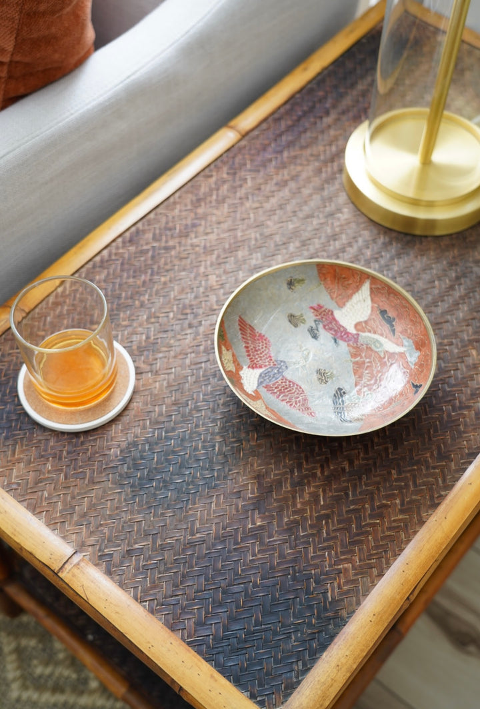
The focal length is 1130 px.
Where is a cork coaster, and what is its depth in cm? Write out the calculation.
Pixel: (80, 414)
Edge pixels: (28, 413), (134, 386)
Span in the image = √((134 - 28)² + (413 - 386)²) = 109 px
Physical span ≈ 8.8 cm
Distance from the camera = focal length · physical span / span in the image = 1130 · 8.8 / 109 = 91.2 cm
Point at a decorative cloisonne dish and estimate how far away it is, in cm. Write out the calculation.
Pixel: (325, 348)
Edge pixels: (217, 329), (434, 365)
Span in the image = √((434 - 217)² + (365 - 329)²) = 220 px
Physical span ≈ 18.1 cm
Distance from the camera = focal length · physical span / span in the image = 1130 · 18.1 / 220 = 93.0 cm
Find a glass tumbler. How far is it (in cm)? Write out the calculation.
Pixel: (65, 340)
Edge pixels: (47, 278), (85, 406)
Span in the image = √((85 - 47)² + (406 - 278)²) = 134 px
Physical span ≈ 10.7 cm
Distance from the camera = focal length · physical span / span in the image = 1130 · 10.7 / 134 = 90.2 cm
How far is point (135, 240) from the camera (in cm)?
99.5
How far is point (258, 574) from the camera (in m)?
0.831
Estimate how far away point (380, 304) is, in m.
0.941
